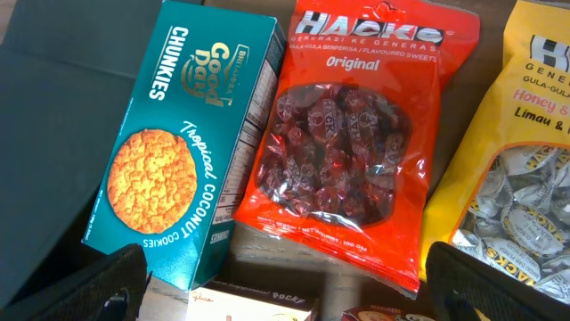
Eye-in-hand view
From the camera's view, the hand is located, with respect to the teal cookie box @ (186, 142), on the right.
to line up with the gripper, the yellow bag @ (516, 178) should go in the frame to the left.
